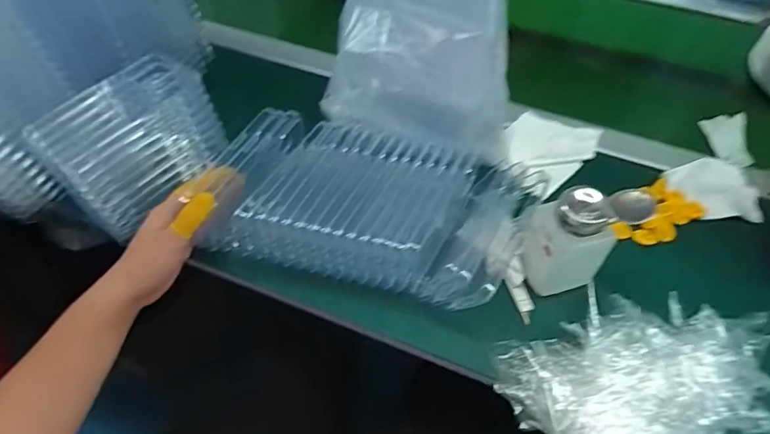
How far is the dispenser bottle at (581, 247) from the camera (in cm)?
42.1
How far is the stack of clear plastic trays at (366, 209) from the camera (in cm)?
47.0
